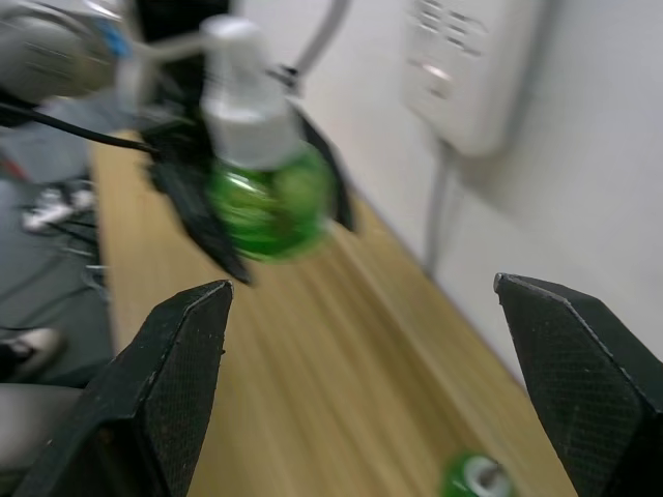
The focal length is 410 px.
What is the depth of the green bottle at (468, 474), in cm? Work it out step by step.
True size ≈ 4.1 cm
Edge pixels: (445, 474), (507, 474)
Size in pixels = 507 - 445 = 62 px
Depth = focal length * true size / size in pixels = 410 * 4.1 / 62 = 27.1 cm
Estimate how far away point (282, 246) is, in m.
0.157
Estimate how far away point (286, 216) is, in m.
0.151
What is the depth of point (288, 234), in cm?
15.5
